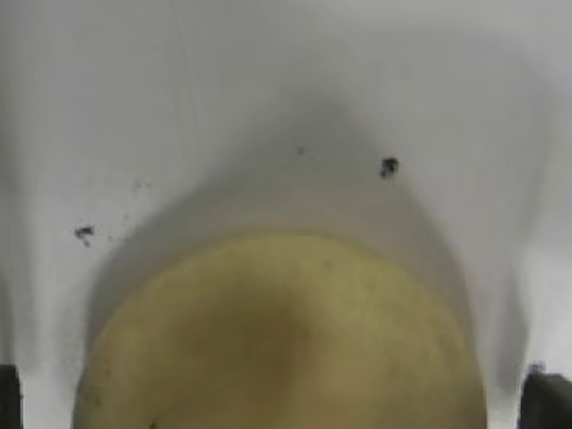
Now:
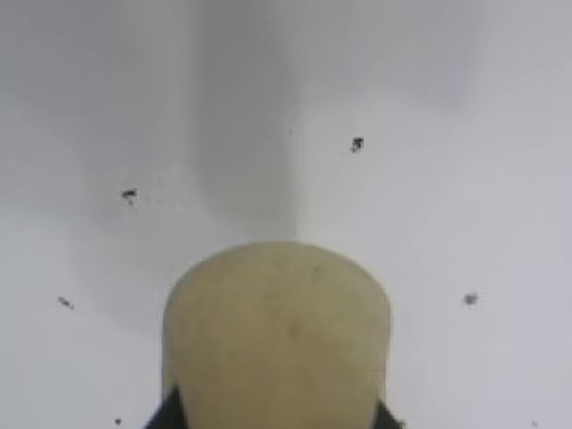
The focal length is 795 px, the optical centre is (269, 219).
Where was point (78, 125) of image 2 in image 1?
[17, 143]
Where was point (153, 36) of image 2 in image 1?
[113, 25]
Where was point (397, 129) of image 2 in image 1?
[439, 149]
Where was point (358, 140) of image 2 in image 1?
[387, 163]
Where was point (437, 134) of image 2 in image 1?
[493, 155]
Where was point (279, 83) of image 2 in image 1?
[283, 88]
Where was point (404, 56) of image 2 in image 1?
[452, 53]
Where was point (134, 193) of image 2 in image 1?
[93, 232]
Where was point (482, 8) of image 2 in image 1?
out of view
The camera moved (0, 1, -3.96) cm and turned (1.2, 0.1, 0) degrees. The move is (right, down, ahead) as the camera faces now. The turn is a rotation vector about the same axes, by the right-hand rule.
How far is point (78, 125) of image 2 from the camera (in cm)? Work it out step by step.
Same point in image 1: (17, 143)
Lens distortion: small
With the camera's turn undone = (17, 143) rotated by (-1.2, -0.1, 0) degrees = (16, 160)
Shift in x = 16 − 78 = -62 px
Pixels from centre = 16 − 269 = -253 px
Depth = (focal length × move right − pixels from centre × move ahead) ÷ shift = (795 × 0 − (-253) × (-3.96)) ÷ (-62) = (0 − 1001.88) ÷ (-62) = -1001.88 ÷ (-62) = 16.2 cm
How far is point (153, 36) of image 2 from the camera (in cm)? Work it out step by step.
Same point in image 1: (113, 25)
Lens distortion: small
With the camera's turn undone = (113, 25) rotated by (-1.2, -0.1, 0) degrees = (112, 42)
Shift in x = 112 − 153 = -41 px
Pixels from centre = 112 − 269 = -157 px
Depth = (focal length × move right − pixels from centre × move ahead) ÷ shift = (795 × 0 − (-157) × (-3.96)) ÷ (-41) = (0 − 621.72) ÷ (-41) = -621.72 ÷ (-41) = 15.2 cm
